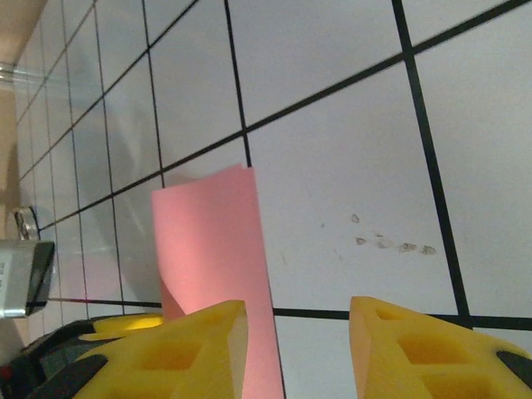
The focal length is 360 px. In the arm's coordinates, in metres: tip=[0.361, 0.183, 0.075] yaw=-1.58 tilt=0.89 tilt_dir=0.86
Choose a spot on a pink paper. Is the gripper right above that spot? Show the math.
Pink paper: at (208, 222)
Spot straight below the gripper: (407, 279)
Gap right in the image ≈ -0.133 m
Gap up in the image ≈ 0.021 m
Image right, in the arm's axes = (cos(yaw), sin(yaw)) = (cos(-1.58), sin(-1.58)) = (-0.009, -1.000)
Image up, in the arm's axes = (-sin(yaw), cos(yaw)) = (1.000, -0.009)
Move = gap right × image right + gap up × image up = -0.133 × (-0.009, -1.000) + 0.021 × (1.000, -0.009) = (0.022, 0.133) m
New position = tip + move = (0.361, 0.183) + (0.022, 0.133) = (0.383, 0.316) m
Distance to move = √(0.022² + 0.133²) = 0.135 m
Lined up (within 0.02 m)? 0.135 ≥ 0.02, so no
